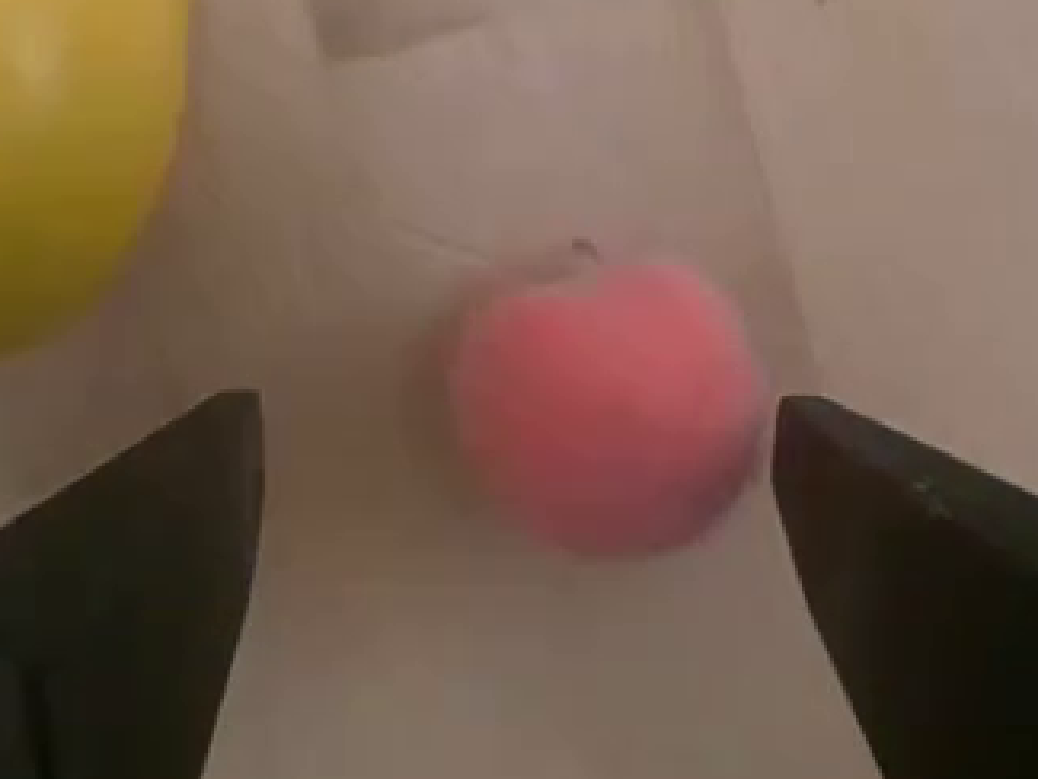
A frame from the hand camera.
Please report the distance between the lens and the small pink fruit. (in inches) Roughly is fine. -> The range from the camera to the small pink fruit is 4 inches.
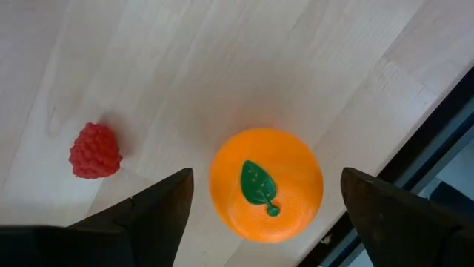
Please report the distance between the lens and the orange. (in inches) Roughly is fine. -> The range from the camera to the orange is 3 inches.
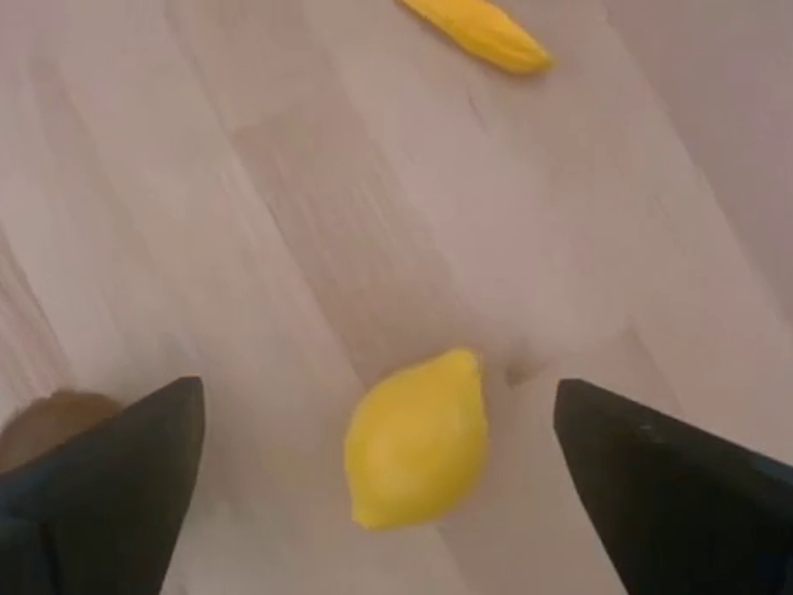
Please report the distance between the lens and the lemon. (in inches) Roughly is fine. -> The range from the camera to the lemon is 7 inches.
